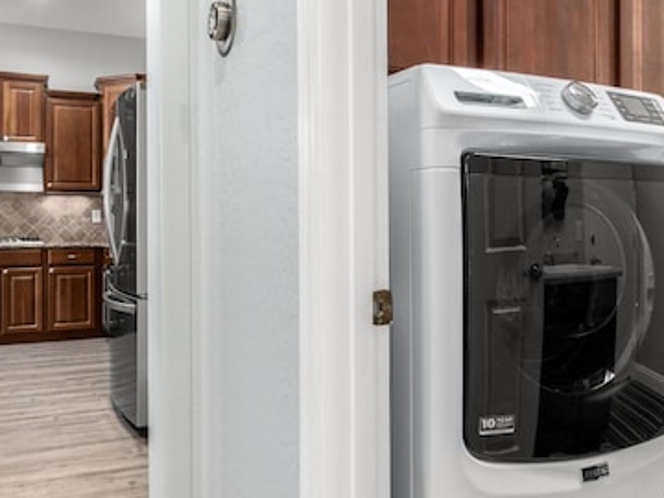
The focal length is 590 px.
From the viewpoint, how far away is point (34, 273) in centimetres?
550

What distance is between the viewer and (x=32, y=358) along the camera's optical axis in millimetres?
4906

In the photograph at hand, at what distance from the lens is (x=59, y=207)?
621 centimetres

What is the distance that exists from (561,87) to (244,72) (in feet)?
2.26

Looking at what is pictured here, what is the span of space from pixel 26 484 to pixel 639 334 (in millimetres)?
2473

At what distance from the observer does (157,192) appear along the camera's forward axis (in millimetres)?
1639

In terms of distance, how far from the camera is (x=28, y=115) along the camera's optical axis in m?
5.65

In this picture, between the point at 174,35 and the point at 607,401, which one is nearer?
the point at 607,401

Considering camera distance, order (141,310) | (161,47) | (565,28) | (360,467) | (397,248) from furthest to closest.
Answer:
1. (141,310)
2. (565,28)
3. (161,47)
4. (397,248)
5. (360,467)

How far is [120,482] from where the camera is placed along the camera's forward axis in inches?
101

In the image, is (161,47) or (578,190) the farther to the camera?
(161,47)

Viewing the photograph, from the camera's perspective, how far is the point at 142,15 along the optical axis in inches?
227

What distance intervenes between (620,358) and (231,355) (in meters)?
0.85

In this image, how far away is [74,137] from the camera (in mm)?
5898

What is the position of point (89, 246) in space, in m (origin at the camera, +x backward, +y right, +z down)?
(-5.74, -2.45, -0.03)

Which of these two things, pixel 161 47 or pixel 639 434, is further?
pixel 161 47

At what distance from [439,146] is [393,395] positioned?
1.57 ft

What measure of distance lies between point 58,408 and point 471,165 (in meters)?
3.35

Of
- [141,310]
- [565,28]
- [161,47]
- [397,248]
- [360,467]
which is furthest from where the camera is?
[141,310]

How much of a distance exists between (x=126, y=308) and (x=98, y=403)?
39.1 inches

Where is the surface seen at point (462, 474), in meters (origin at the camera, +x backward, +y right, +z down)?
(-1.09, 0.23, 0.40)

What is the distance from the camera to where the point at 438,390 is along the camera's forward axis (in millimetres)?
1070

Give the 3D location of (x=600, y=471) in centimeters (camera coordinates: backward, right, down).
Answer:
(-125, 54, 45)
